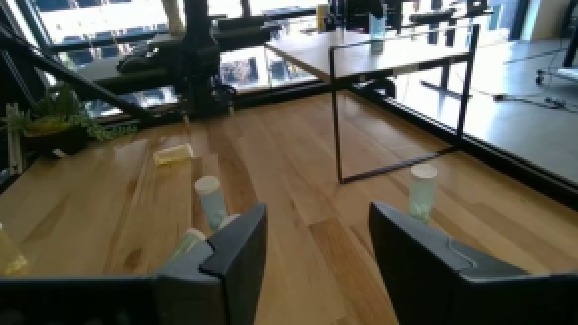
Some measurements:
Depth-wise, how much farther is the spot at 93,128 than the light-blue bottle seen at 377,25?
about 11.8 cm

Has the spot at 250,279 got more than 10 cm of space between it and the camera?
no

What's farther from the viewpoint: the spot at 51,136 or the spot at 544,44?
the spot at 544,44

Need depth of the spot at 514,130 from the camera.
about 222.7 cm

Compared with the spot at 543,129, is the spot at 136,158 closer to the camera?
yes

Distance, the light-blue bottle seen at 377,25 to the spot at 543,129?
about 242.5 cm

